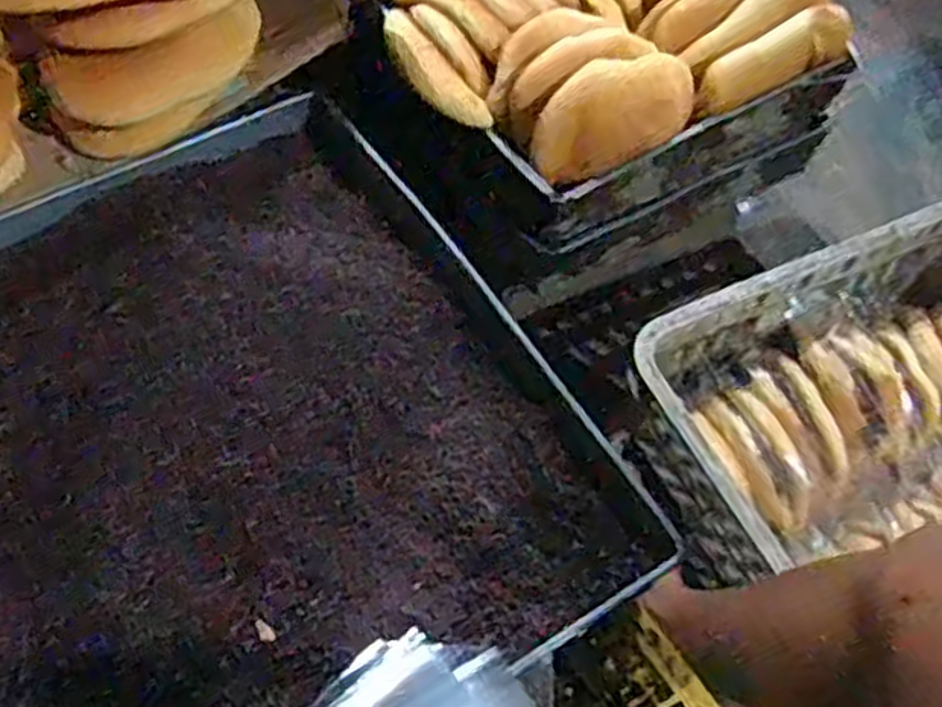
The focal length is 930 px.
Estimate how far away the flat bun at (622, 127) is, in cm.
80.4
